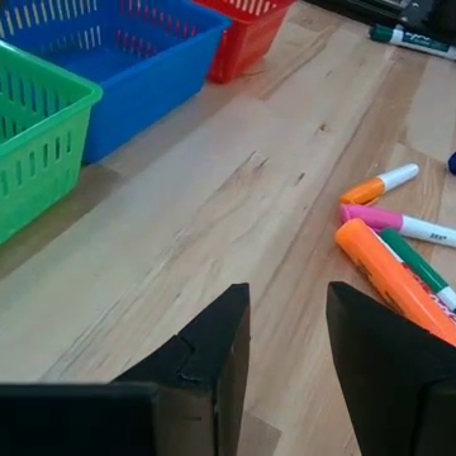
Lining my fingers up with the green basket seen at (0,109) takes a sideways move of 14 cm to the left.
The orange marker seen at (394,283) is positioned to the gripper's right.
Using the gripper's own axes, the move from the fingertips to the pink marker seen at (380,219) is 6 cm to the right, 2 cm down and 13 cm forward.
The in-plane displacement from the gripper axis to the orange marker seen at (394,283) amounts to 6 cm to the right and 4 cm down.
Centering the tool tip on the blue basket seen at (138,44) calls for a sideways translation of 10 cm to the left.
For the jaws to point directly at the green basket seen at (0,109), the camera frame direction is up.
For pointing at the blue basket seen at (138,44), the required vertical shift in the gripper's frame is up.
